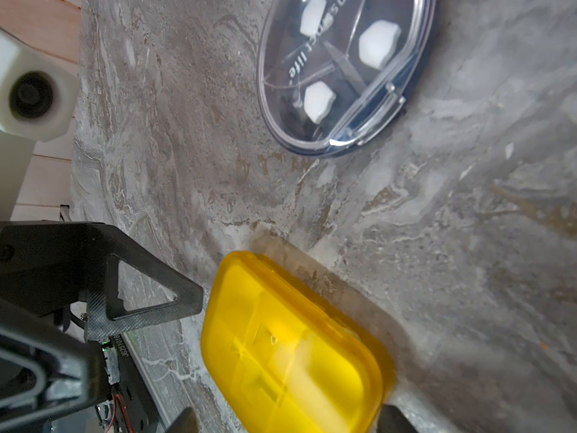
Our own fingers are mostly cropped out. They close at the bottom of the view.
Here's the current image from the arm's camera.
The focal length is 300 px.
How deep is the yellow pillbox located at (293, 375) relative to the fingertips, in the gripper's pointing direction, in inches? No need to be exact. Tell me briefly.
Close to 1 inch.
